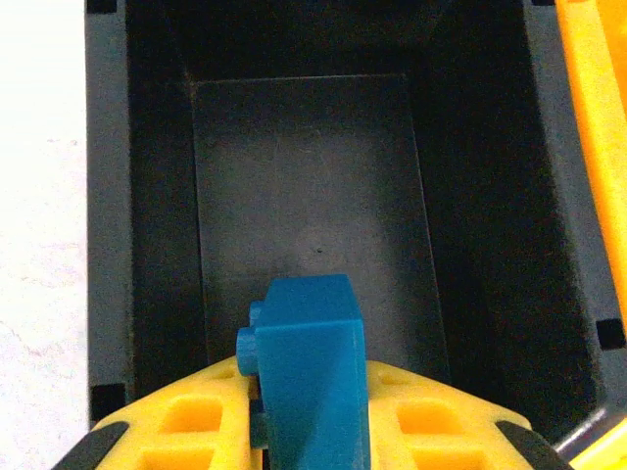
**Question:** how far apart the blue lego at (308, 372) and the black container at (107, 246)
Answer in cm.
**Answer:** Approximately 4.9 centimetres.

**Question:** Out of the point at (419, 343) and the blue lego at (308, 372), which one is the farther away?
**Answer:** The point at (419, 343), by depth.

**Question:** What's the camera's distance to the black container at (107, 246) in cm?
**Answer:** 8.0 centimetres, roughly.

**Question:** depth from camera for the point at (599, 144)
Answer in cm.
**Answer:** Depth: 9.5 centimetres.

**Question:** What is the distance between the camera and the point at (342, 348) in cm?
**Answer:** The camera is 6.7 centimetres from the point at (342, 348).

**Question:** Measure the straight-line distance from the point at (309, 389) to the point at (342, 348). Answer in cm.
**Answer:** About 1.0 centimetres.

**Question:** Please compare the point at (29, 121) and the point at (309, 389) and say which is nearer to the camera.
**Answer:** The point at (309, 389), I think.

